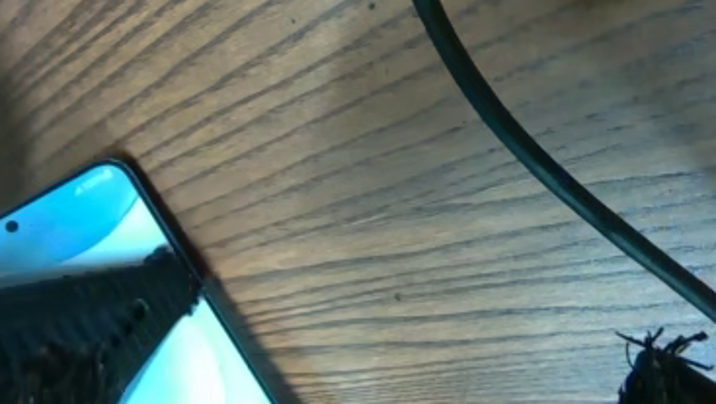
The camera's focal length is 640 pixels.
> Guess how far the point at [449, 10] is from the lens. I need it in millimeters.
The point at [449, 10] lies at roughly 146 mm from the camera.
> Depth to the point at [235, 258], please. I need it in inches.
In this image, the depth of the point at [235, 258] is roughly 8.4 in.
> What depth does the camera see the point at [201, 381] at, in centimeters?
The estimated depth of the point at [201, 381] from the camera is 22.8 cm.
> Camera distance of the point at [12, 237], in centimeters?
The point at [12, 237] sits 19.7 cm from the camera.
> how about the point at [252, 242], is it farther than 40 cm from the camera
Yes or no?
No.
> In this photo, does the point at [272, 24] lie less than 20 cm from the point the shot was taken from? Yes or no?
Yes.
